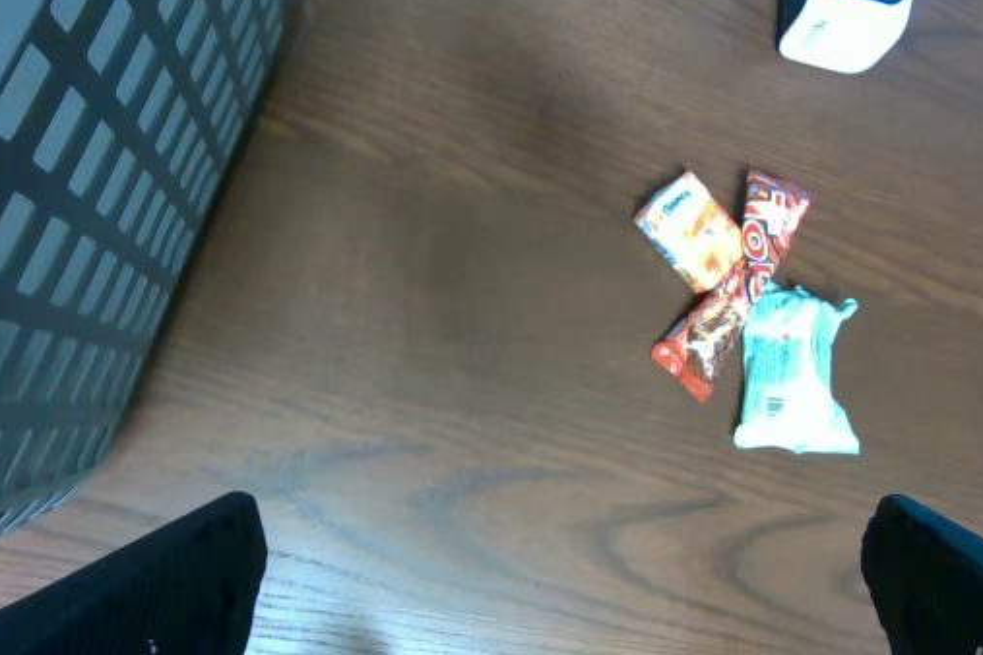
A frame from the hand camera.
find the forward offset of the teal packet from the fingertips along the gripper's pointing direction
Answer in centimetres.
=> 30.3 cm
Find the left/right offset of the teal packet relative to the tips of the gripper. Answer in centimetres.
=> 16.8 cm right
